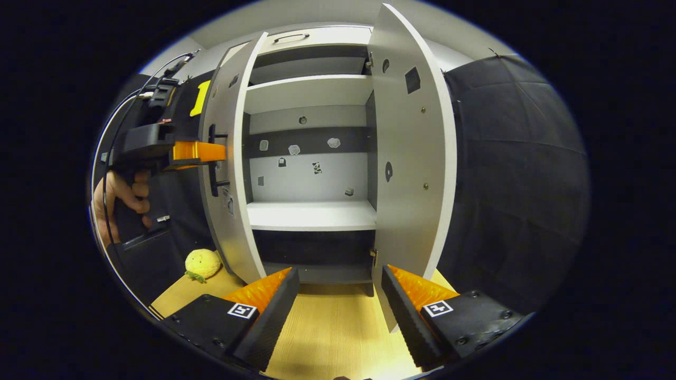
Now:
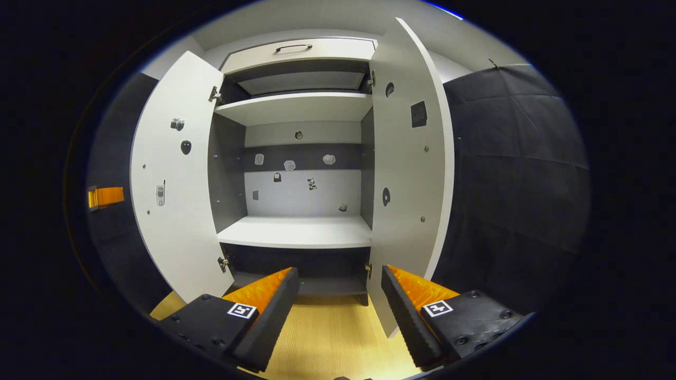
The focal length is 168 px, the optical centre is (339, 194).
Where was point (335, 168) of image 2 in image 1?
[340, 151]
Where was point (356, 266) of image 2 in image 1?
[360, 253]
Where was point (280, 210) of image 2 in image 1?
[286, 196]
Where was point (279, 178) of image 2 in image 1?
[283, 162]
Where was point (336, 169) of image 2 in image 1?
[341, 152]
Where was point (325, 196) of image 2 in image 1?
[330, 180]
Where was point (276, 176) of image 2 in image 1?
[281, 161]
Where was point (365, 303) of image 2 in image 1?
[370, 293]
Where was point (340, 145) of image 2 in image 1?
[344, 129]
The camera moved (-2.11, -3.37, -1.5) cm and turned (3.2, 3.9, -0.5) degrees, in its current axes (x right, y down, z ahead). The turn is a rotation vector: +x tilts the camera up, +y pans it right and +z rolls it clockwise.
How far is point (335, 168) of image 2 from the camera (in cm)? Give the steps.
Match in image 1: (340, 151)
Lens distortion: small
With the camera's turn undone = (340, 151) rotated by (-3.2, -3.9, 0.5) degrees = (329, 161)
Parallax in y = 161 − 168 = -7 px, too small to triangulate
Depth ≈ 66.0 cm
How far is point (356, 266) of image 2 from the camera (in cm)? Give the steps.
Match in image 1: (360, 253)
Lens distortion: too large to triangulate
Depth ≈ 62.5 cm
